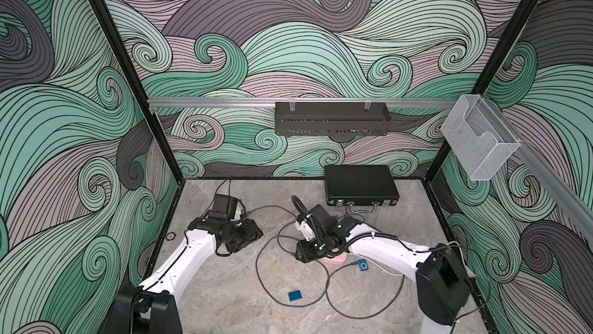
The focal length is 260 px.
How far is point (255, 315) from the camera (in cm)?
84.1
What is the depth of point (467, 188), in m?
1.016
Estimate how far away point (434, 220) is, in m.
1.090
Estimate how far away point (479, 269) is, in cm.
95.4
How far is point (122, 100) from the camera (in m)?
0.867
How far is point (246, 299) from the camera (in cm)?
87.4
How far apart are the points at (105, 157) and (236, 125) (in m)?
0.469
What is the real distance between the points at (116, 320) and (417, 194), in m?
1.166
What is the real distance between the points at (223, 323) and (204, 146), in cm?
72.9
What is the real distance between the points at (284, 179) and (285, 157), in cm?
10.7
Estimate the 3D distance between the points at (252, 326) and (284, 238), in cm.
33.1
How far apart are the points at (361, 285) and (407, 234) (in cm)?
30.2
